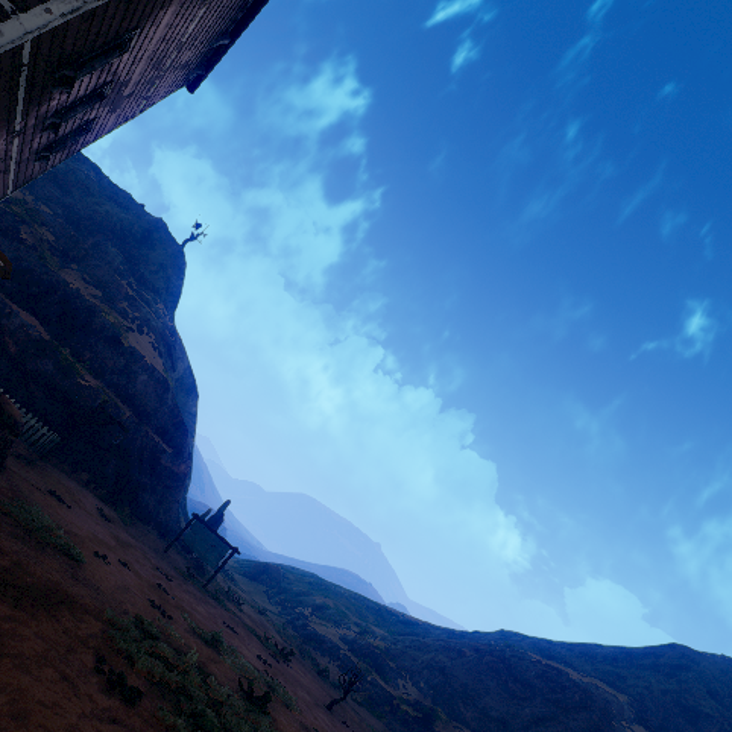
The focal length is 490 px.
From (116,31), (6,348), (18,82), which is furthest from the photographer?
(6,348)

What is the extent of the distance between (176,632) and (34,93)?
10956mm

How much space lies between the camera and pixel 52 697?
522cm

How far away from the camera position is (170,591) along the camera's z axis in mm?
15216

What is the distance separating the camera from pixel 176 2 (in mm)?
8040

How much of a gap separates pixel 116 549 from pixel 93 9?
1358 centimetres

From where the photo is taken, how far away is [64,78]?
304 inches

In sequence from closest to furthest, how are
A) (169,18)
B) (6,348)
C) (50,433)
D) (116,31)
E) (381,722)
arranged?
(116,31), (169,18), (50,433), (6,348), (381,722)

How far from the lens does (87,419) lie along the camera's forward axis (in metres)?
18.9

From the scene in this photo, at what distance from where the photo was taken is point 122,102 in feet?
37.4

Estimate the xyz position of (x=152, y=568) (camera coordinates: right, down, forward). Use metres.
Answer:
(-7.24, 6.90, 16.28)

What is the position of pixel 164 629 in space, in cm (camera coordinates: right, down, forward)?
(-455, 597, 1082)

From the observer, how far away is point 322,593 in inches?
2172

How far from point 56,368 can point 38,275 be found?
25.9 ft

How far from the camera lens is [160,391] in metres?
29.3

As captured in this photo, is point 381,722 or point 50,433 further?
point 381,722

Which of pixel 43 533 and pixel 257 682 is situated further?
pixel 257 682

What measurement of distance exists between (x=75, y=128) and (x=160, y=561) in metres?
16.1

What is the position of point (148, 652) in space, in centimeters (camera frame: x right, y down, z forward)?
(-395, 519, 866)

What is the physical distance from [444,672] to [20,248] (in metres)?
38.9

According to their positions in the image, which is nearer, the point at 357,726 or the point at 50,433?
the point at 50,433

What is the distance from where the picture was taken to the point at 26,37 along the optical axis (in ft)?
18.8

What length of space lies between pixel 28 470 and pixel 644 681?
47986 mm
